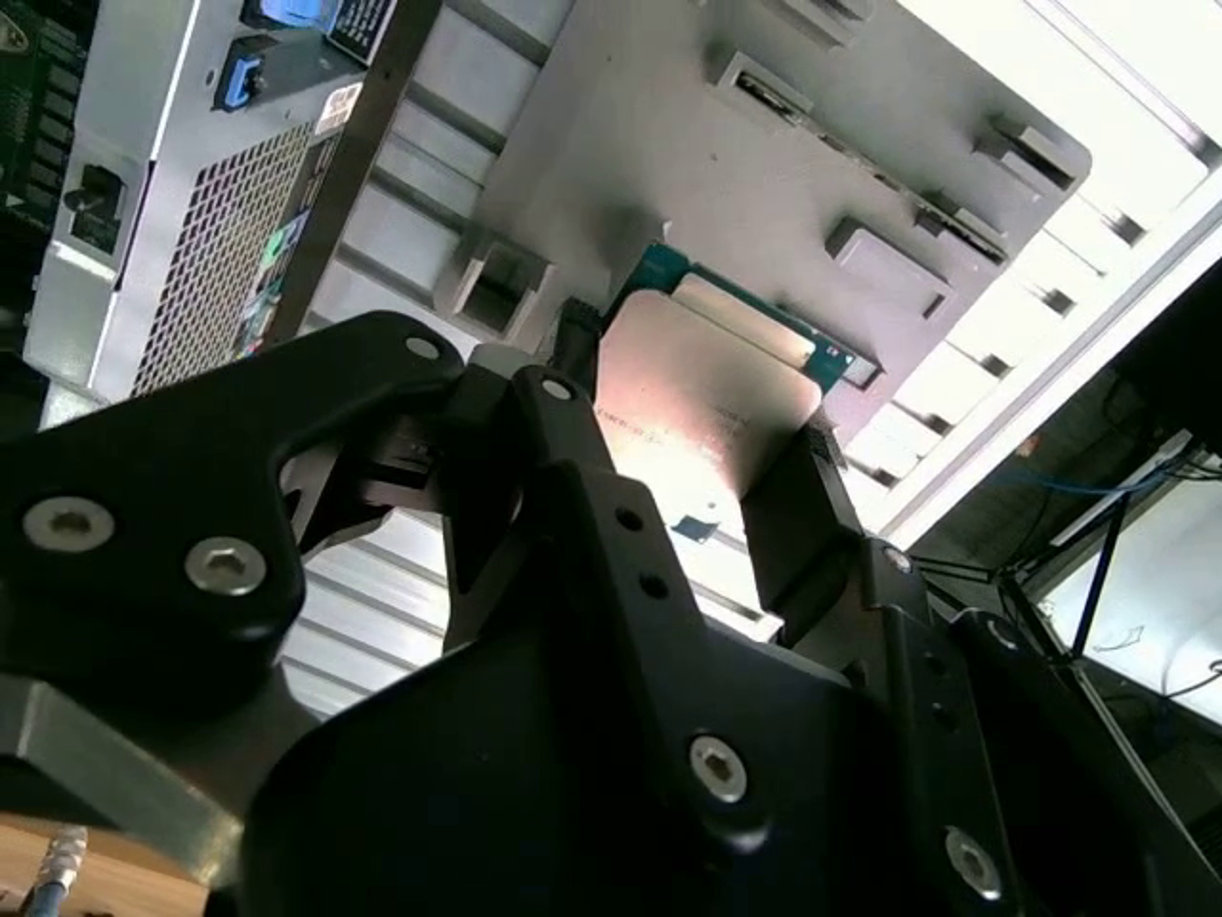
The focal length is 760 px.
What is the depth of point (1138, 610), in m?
1.390
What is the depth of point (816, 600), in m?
0.126
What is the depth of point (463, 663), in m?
0.072
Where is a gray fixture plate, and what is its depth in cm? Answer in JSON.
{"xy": [625, 134], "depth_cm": 31.3}
